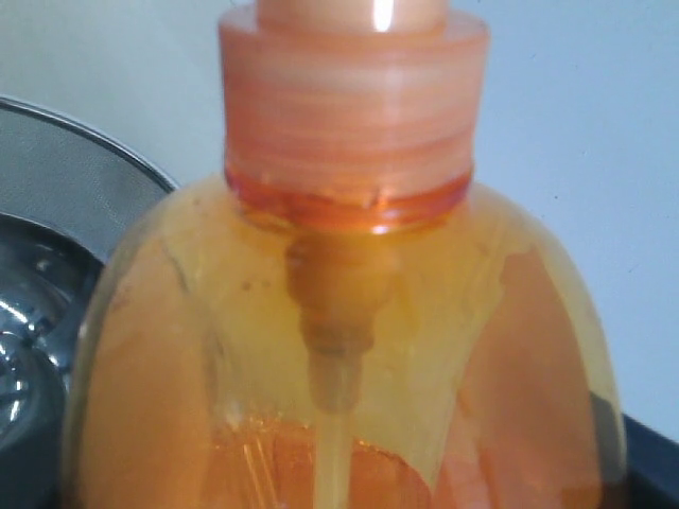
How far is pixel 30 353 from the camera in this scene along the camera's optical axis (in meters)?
0.203

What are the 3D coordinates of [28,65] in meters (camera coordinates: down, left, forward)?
(-0.121, 0.223, 0.379)

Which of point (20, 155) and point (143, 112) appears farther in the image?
point (143, 112)

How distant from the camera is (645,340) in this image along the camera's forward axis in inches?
12.91

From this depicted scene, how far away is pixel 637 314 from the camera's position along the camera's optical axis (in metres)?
0.329

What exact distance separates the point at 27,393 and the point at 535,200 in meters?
0.317

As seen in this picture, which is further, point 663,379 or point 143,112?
point 143,112

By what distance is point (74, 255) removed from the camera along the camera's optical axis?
215 mm

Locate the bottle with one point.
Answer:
(341, 319)

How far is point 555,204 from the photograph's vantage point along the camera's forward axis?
0.357m

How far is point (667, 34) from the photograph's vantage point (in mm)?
299

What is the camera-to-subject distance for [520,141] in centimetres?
37.0

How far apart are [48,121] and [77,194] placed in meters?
0.037

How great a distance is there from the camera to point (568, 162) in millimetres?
347

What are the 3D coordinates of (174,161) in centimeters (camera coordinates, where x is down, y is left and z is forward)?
(-5.2, 11.9, 38.3)

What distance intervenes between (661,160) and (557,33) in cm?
10.5

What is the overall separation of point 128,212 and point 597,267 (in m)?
0.286

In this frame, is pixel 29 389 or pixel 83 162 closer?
pixel 29 389
